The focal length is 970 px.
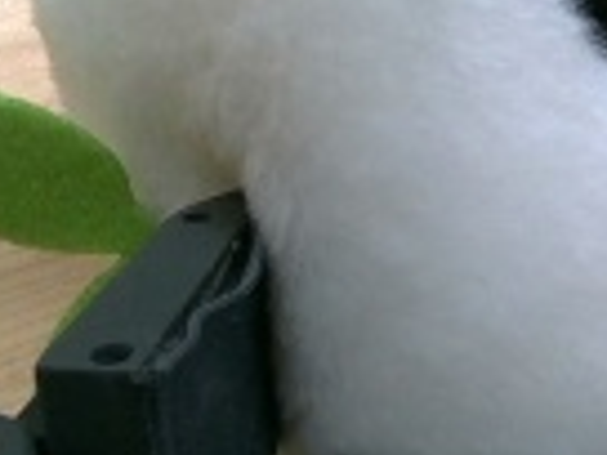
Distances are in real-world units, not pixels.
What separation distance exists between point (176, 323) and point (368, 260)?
16mm

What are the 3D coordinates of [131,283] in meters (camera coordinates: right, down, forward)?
(-0.013, 0.005, 0.083)

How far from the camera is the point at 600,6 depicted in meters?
0.07

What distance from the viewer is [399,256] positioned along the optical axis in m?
0.08

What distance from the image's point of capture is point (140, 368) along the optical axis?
0.230 ft

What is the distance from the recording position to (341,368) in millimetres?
85

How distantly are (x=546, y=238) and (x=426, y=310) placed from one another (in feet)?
0.04

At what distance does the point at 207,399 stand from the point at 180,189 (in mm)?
37

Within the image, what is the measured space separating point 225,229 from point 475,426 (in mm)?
29

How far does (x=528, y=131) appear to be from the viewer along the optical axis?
0.07 m

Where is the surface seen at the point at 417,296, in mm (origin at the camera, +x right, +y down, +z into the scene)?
(9, 6, 78)

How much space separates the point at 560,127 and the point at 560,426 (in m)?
0.02

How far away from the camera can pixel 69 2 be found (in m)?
0.11

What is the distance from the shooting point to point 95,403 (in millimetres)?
71

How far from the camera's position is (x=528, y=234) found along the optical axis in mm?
72

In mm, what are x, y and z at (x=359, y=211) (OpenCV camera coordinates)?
(5, -1, 79)

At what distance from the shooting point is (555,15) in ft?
0.23
